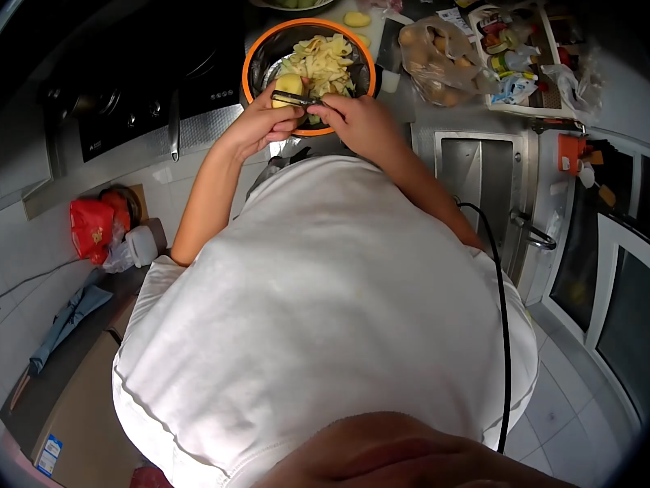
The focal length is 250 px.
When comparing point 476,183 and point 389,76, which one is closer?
point 389,76

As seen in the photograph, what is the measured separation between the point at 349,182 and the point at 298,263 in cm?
17.8

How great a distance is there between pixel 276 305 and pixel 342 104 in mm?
280

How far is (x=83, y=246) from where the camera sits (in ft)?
3.05

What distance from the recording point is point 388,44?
596 mm

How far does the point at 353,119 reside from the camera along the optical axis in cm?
32.1

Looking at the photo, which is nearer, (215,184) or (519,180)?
(215,184)

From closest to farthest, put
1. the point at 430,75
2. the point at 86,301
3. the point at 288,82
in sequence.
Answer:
the point at 288,82 → the point at 430,75 → the point at 86,301

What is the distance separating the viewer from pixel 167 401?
150mm

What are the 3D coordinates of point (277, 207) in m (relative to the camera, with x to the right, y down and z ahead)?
(-0.060, -0.047, 0.313)

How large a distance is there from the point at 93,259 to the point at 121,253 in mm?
215

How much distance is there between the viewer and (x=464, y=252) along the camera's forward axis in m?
0.25

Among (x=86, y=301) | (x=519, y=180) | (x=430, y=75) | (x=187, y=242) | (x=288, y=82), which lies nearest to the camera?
(x=288, y=82)

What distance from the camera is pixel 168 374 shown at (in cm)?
16.7

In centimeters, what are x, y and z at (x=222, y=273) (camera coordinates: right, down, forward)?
(-10.2, 3.0, 23.6)

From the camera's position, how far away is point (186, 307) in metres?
0.21

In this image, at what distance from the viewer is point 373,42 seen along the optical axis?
0.54 m

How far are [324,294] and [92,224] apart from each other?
58.67 inches

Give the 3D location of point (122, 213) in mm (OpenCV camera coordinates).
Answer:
(-1214, -177, 1136)

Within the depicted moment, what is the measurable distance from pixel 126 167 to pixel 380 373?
173.4cm

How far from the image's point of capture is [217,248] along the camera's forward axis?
0.832 feet

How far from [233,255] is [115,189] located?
5.197ft

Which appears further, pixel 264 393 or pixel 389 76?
pixel 389 76
